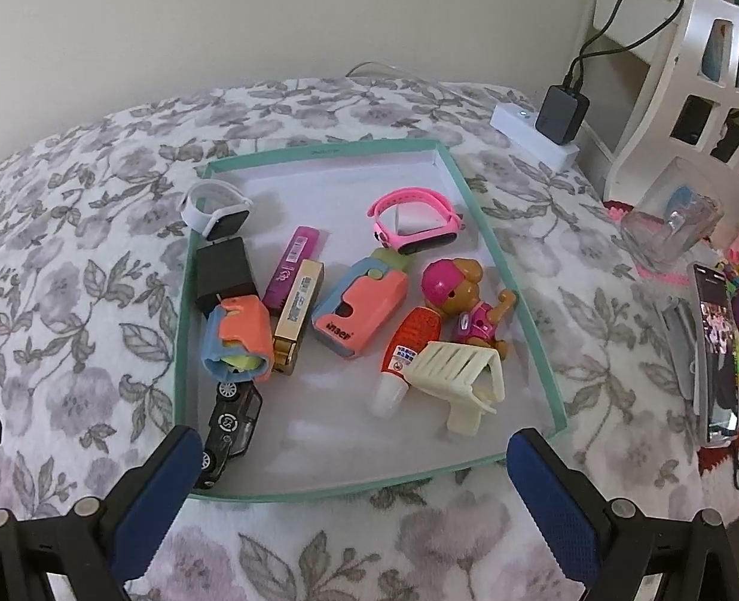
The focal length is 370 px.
Prompt: Say the depth of the spot at x=347, y=435. Answer in centimetres. Round it. Reply in plain English.
Response: Relative to the camera, the spot at x=347, y=435 sits at a depth of 21 cm.

Prompt: Distance of the spot at x=76, y=537 from the lens (centimetres)? Round it. Reply in plain English.
Response: As far as I can tell, the spot at x=76, y=537 is 4 cm from the camera.

Prompt: From where the camera is, is the spot at x=413, y=7 the more distant one compared to the spot at x=177, y=521? Answer yes or no.
Response: yes

Prompt: What depth does the camera see the spot at x=78, y=175 at (centimetres)? Round it. Reply in plain English.
Response: The spot at x=78, y=175 sits 36 cm from the camera.

